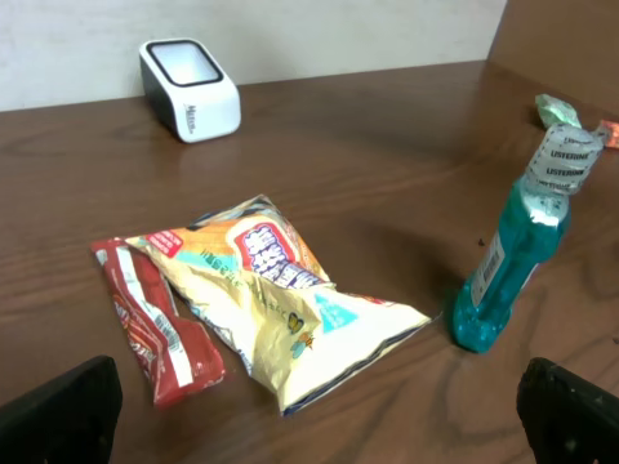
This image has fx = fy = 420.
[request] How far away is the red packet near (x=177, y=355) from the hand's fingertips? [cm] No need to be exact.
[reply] 19 centimetres
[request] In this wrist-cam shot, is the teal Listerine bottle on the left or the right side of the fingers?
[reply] Right
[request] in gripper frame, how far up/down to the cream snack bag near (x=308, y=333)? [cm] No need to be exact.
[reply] Down 9 centimetres
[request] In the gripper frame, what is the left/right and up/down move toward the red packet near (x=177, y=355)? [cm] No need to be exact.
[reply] Left 8 centimetres, down 11 centimetres
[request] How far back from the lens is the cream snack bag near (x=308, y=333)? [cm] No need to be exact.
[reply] 24 centimetres
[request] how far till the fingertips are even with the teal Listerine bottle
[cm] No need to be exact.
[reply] 16 centimetres
